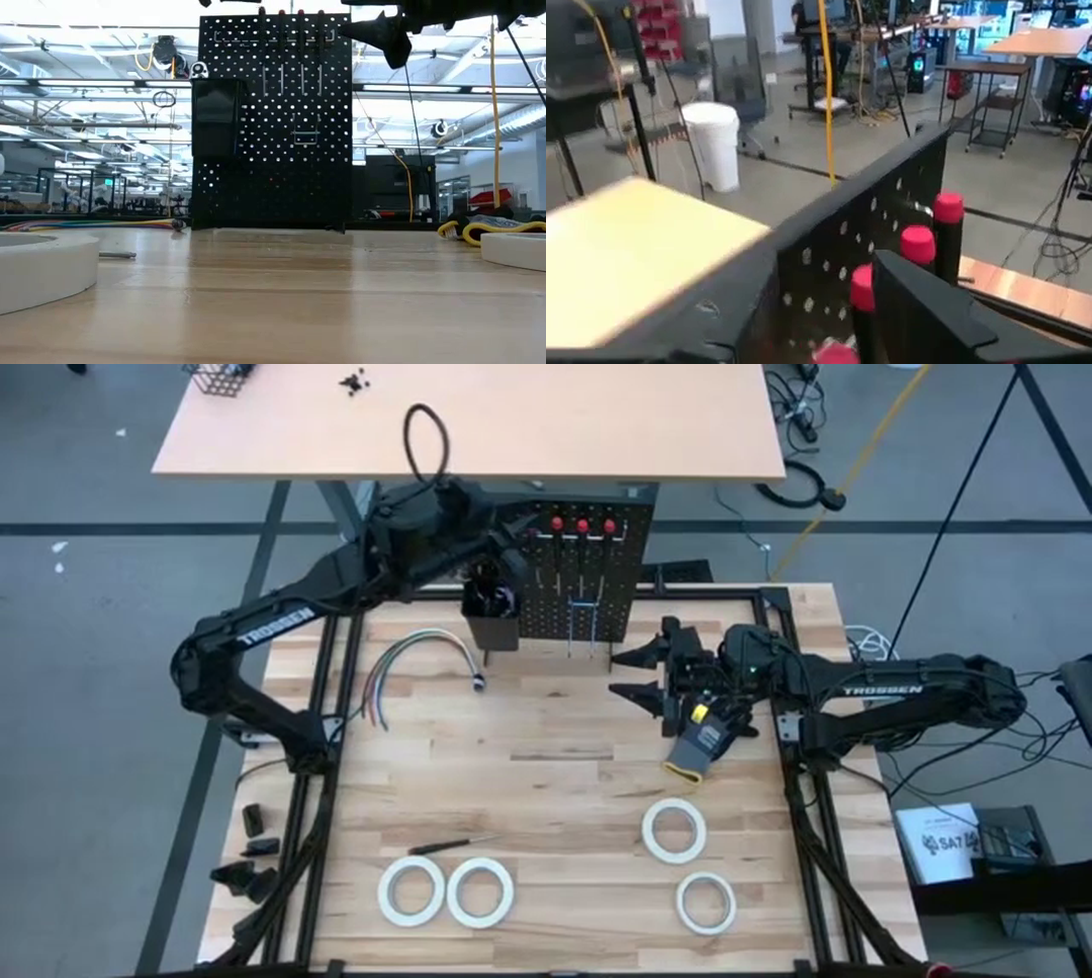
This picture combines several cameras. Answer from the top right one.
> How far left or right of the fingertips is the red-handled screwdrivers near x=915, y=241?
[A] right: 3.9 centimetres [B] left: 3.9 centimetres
[A] right: 3.9 centimetres
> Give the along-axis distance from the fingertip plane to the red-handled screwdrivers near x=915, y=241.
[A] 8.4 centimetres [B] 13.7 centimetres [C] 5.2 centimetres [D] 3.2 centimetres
[C] 5.2 centimetres
